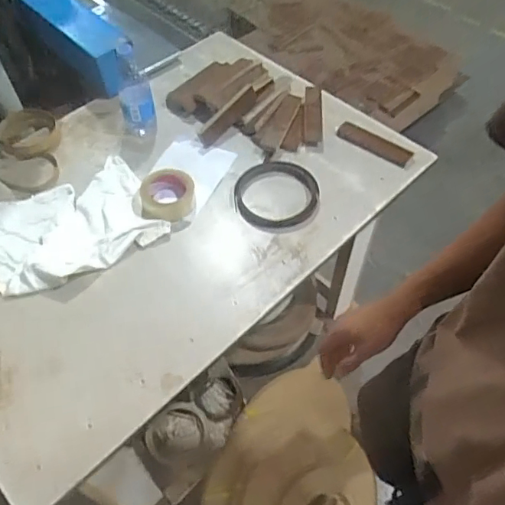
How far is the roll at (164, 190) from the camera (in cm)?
99.6
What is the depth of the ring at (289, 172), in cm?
102.6
